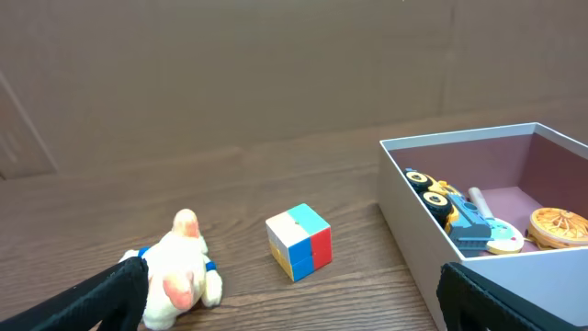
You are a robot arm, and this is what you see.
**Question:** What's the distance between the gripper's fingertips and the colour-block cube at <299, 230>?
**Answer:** Roughly 19.9 centimetres.

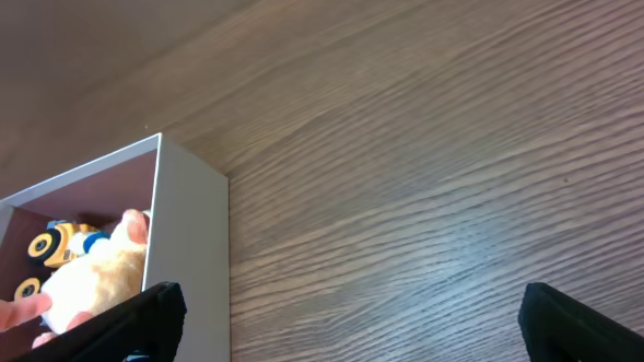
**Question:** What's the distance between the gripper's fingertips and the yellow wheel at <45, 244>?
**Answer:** Roughly 37.0 centimetres.

